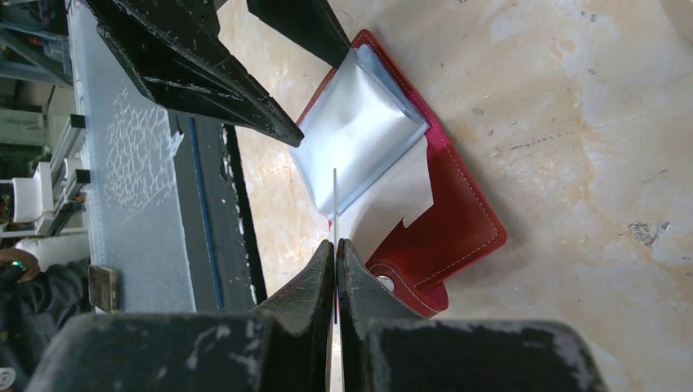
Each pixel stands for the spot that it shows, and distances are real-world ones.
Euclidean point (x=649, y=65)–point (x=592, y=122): 2.7 centimeters.
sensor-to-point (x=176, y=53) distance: 16.2 centimeters.
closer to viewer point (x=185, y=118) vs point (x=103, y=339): Point (x=103, y=339).
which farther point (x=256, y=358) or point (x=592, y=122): Point (x=592, y=122).
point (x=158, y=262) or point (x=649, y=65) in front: Point (x=649, y=65).
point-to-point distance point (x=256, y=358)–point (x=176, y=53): 17.0 centimeters.
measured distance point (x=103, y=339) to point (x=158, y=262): 49.3 centimeters.
